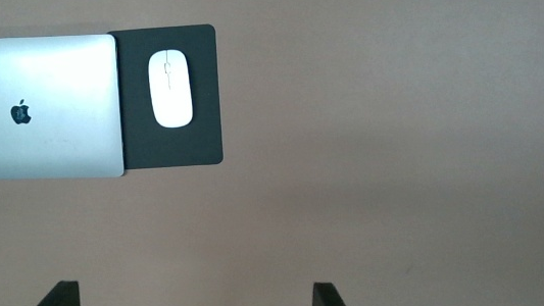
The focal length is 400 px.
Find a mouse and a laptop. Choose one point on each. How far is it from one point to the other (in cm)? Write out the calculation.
Mouse: at (168, 64), depth: about 58.6 cm
Laptop: at (16, 108), depth: about 59.6 cm
Gap across the image: about 24.1 cm
Depth gap = 59.6 - 58.6 = 1.0 cm
Straight-line distance = sqrt(gap across the image^2 + depth gap^2) = sqrt(24.1^2 + 1.0^2) = 24.1 cm
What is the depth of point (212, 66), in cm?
59.0
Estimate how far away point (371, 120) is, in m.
0.60
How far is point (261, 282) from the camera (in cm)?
64.2
